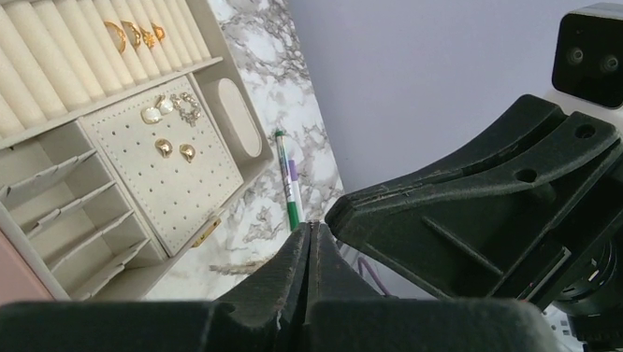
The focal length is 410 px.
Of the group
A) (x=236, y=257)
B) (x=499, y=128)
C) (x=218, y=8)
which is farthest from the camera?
(x=218, y=8)

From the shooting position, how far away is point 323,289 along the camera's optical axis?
84mm

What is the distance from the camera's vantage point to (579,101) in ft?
0.649

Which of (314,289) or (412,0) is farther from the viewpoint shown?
(412,0)

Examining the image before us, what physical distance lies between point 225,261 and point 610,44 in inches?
14.50

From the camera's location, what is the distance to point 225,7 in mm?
522

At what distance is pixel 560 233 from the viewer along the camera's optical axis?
17.2cm

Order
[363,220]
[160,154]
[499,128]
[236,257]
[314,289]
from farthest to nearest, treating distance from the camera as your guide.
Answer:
[236,257]
[160,154]
[499,128]
[363,220]
[314,289]

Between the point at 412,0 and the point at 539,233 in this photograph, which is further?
the point at 412,0

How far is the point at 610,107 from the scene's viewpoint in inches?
7.32

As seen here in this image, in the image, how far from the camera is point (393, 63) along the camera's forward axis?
27.48 inches

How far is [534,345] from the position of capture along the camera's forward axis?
31 millimetres

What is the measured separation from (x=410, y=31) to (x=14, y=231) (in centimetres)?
63.2

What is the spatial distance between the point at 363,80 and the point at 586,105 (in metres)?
0.552

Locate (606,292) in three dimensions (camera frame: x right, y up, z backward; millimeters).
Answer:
(165, -65, -215)

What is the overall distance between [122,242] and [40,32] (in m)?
0.125

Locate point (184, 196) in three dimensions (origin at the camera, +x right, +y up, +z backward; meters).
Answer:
(-0.086, -0.014, -0.279)

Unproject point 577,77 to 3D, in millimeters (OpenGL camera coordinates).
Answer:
(134, 50, -196)

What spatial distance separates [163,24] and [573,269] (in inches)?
12.18

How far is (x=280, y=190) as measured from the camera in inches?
21.87

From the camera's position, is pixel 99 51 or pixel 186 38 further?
pixel 186 38

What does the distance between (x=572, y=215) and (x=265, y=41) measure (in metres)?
0.510

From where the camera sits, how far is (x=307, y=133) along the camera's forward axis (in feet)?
2.184
